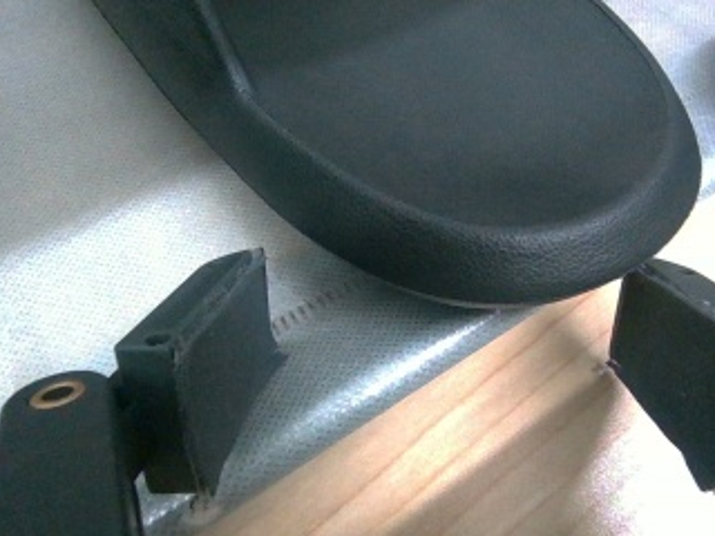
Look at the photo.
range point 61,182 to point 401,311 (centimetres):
9.6
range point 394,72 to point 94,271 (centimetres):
8.3
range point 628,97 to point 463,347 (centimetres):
5.8
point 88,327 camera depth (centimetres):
11.2
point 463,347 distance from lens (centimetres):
10.1
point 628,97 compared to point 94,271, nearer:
point 628,97
